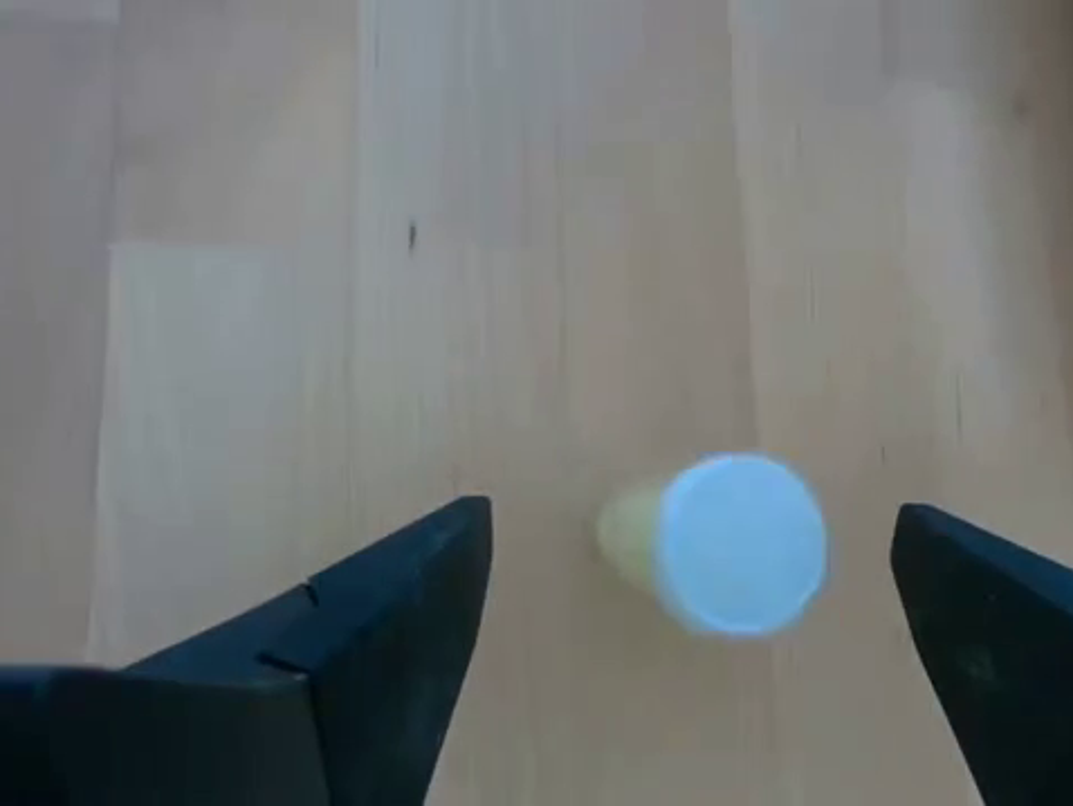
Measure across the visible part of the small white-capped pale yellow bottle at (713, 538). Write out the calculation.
Physical span: about 2.7 cm
Edge pixels: (685, 467), (752, 636)
Span in pixels = sqrt((752 - 685)^2 + (636 - 467)^2) = 182 px
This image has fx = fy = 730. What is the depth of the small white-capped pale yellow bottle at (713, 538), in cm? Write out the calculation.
Depth = focal length * physical span / span in pixels = 730 * 2.7 / 182 = 10.8 cm
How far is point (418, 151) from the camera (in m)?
0.165
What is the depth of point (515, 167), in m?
0.171
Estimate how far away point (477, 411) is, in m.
0.161
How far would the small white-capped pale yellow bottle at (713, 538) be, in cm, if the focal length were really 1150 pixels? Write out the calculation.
Depth = focal length * physical span / span in pixels = 1150 * 2.7 / 182 = 17.1 cm
